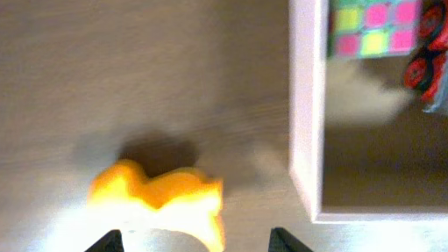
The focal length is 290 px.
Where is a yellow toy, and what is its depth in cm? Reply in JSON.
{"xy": [173, 202], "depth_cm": 28.1}
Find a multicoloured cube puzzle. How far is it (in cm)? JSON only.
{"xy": [375, 9], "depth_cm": 21.0}
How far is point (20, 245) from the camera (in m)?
0.40
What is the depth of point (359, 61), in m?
0.27
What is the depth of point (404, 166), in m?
0.29
